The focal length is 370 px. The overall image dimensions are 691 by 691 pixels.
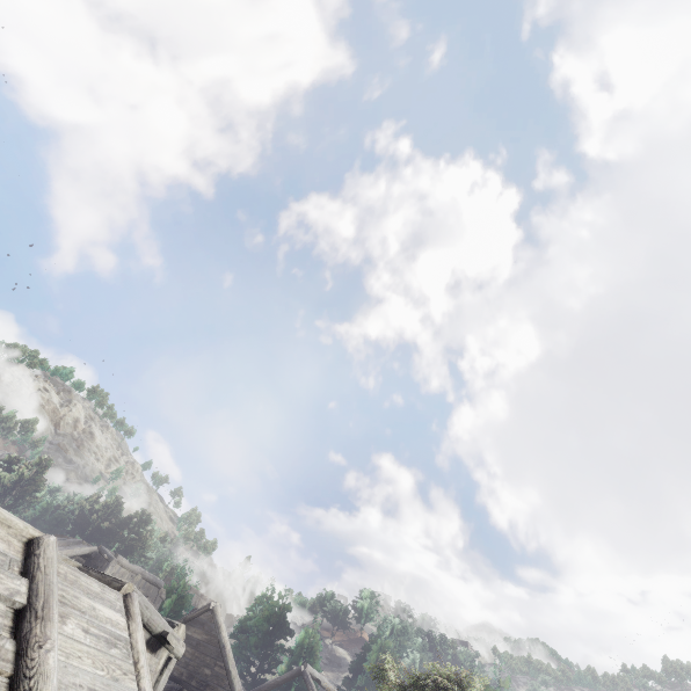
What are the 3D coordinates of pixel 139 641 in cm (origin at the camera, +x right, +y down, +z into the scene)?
(-421, 602, 752)

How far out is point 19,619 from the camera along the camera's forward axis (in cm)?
563

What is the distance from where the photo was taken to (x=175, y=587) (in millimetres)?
30996

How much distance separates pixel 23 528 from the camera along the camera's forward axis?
23.2ft

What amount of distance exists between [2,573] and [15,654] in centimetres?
138

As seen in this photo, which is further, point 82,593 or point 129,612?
point 129,612

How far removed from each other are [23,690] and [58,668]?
58 centimetres

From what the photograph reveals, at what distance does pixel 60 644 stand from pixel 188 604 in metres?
30.2

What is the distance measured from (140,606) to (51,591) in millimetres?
3333

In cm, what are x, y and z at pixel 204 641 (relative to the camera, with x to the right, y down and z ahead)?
(-643, 1340, 1681)

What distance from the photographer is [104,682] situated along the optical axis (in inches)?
241

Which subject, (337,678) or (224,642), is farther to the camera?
(337,678)

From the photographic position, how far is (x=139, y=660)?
23.6ft

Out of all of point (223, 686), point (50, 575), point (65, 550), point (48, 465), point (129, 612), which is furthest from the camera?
point (48, 465)

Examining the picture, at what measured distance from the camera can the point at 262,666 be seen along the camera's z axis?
36.0 meters

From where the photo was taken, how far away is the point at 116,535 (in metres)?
69.5

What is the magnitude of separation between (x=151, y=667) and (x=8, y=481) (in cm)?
6265

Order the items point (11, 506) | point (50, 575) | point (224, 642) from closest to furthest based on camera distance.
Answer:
point (50, 575) → point (224, 642) → point (11, 506)

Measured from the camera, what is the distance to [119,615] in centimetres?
779

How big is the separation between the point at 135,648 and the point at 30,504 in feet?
220

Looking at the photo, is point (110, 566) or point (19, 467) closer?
point (110, 566)

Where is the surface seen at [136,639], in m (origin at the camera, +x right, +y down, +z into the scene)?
(-4.28, 5.98, 7.53)

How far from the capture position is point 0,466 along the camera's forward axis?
53901 mm
